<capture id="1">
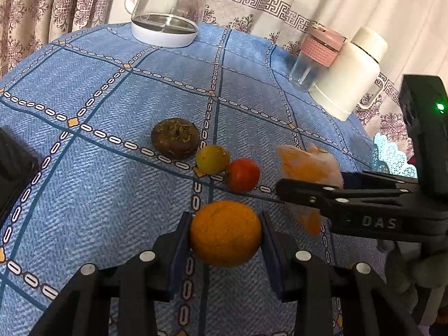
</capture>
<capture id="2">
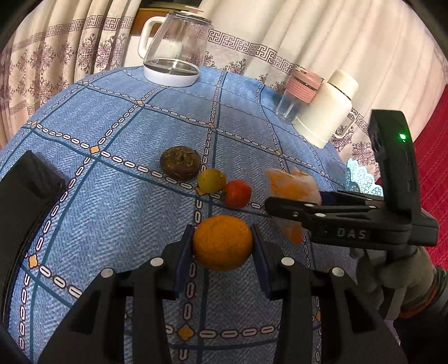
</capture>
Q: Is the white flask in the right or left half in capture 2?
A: Right.
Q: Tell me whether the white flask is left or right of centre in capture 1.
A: Right.
